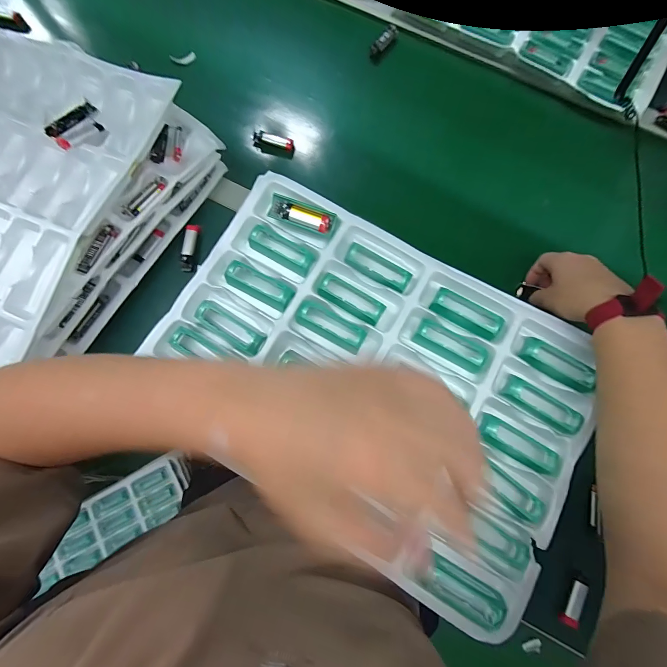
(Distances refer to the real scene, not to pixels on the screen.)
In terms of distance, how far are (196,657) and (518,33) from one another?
2.863 feet

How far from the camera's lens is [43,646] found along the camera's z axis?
0.162 metres

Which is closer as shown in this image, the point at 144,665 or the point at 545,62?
the point at 144,665

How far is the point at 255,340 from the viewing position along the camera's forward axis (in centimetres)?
36.1

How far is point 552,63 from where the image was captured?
562mm

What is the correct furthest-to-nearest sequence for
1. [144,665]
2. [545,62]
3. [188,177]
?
[545,62], [188,177], [144,665]

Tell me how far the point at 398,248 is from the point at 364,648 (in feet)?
1.181

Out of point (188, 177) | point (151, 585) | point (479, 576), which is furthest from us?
point (188, 177)

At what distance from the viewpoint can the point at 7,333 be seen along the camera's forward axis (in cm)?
39.1

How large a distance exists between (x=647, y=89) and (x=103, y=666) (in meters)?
0.918

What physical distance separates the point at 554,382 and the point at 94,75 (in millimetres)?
689

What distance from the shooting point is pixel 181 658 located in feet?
0.571

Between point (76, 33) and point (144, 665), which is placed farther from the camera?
point (76, 33)

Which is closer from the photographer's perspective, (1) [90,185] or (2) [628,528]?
(2) [628,528]

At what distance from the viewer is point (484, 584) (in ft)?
1.052

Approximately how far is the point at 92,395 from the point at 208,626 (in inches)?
6.14

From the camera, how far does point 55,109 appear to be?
0.444 metres

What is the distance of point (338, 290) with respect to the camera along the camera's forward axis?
1.263ft

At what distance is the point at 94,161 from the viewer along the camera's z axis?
0.421 meters

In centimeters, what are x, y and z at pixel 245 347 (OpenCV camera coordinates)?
(-9.4, 1.5, 35.8)

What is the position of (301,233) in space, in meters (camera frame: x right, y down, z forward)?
(-0.038, -0.120, 0.402)

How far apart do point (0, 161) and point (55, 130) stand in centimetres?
9.0

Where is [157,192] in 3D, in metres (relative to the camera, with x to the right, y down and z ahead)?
(-0.233, -0.186, 0.446)
